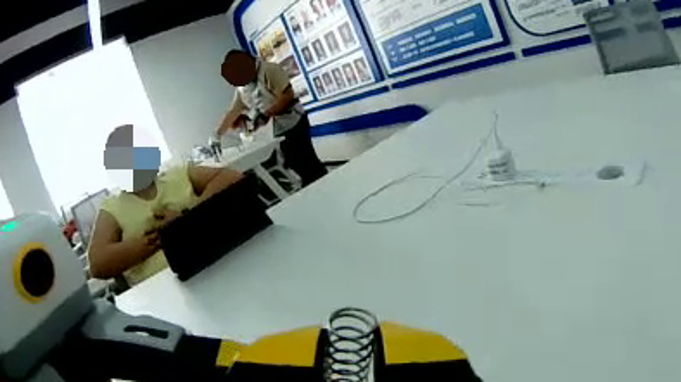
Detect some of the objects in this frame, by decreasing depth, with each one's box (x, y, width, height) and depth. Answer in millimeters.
black laptop: [159, 175, 112, 105], 654 mm
white charger: [486, 147, 31, 34], 499 mm

